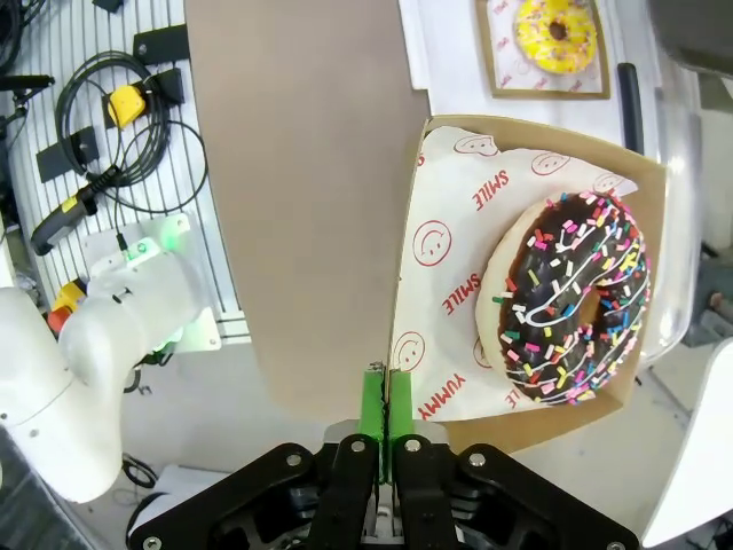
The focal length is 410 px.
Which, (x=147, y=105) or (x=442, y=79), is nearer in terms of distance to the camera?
(x=442, y=79)

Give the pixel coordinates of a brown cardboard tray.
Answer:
(651, 209)

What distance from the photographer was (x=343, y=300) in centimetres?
49.7

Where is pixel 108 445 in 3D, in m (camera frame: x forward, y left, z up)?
(0.375, 0.288, -0.178)

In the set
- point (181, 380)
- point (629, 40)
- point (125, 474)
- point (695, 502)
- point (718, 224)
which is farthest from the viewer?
point (125, 474)

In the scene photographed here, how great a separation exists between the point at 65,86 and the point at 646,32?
86.1cm

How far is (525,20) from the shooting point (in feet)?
1.152

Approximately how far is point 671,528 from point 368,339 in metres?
1.005

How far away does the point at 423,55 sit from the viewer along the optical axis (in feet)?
1.245

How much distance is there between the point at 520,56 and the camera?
15.02 inches

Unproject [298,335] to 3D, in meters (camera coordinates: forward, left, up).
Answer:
(0.516, 0.087, -0.063)

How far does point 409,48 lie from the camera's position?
37.4cm

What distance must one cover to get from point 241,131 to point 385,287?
0.247 m

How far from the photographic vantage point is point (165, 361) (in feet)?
2.232

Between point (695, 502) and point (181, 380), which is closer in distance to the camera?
point (695, 502)

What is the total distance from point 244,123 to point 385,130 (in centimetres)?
15.8

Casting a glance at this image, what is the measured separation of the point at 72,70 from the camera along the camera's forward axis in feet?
1.714

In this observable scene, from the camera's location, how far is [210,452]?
1785mm
